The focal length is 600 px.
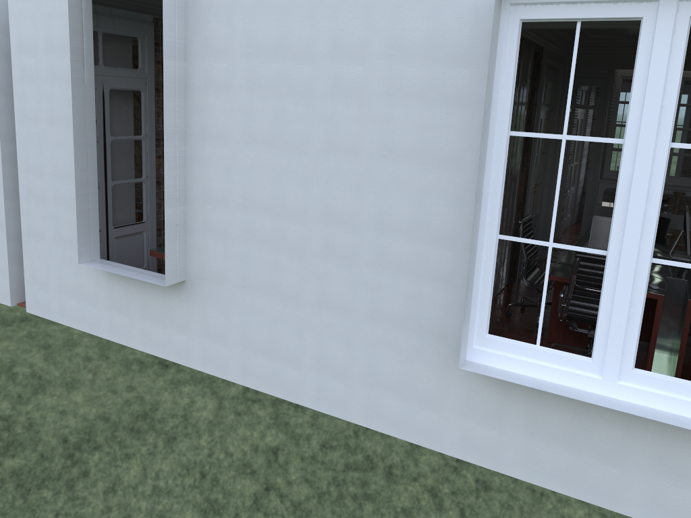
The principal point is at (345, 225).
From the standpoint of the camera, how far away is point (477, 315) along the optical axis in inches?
129

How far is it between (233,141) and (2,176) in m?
2.71

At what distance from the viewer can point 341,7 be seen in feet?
11.6

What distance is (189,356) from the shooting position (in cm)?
461

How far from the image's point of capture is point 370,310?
376 cm

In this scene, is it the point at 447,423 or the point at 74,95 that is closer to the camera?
the point at 447,423

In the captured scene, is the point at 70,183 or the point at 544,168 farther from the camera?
the point at 544,168

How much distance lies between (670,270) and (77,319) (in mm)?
5287

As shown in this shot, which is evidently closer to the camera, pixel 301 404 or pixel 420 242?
pixel 420 242

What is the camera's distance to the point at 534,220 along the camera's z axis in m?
8.11

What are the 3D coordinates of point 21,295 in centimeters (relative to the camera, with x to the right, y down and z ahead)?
(-312, 67, 576)

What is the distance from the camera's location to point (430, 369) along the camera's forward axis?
3.62m

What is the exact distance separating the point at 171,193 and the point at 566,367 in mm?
2814

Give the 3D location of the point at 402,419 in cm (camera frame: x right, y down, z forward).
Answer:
(36, 122, 377)

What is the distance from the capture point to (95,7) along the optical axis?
5367 millimetres

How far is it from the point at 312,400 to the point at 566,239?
7164 millimetres

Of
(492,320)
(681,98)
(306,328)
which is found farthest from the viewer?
(681,98)

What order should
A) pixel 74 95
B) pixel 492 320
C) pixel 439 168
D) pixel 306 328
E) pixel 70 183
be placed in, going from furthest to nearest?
pixel 492 320, pixel 70 183, pixel 74 95, pixel 306 328, pixel 439 168

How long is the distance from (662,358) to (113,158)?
555cm

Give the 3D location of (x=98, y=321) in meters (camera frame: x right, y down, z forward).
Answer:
(-2.10, 0.81, 5.08)

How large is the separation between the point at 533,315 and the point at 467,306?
3.27 meters

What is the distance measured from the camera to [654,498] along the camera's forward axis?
10.2ft

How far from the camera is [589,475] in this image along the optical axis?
3252 mm
